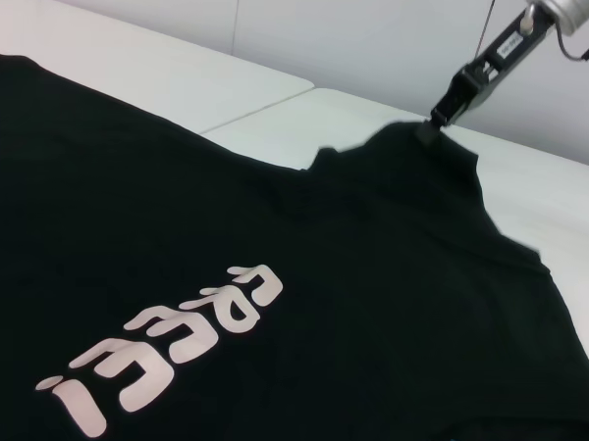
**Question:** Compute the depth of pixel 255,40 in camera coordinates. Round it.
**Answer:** Approx. 91 centimeters.

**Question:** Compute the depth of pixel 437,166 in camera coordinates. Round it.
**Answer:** Approx. 58 centimeters.

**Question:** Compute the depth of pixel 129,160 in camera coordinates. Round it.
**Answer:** Approx. 53 centimeters.

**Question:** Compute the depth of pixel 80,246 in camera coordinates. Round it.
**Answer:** Approx. 40 centimeters.

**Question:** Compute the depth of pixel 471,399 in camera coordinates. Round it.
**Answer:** Approx. 34 centimeters.

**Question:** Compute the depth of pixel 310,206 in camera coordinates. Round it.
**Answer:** Approx. 50 centimeters.

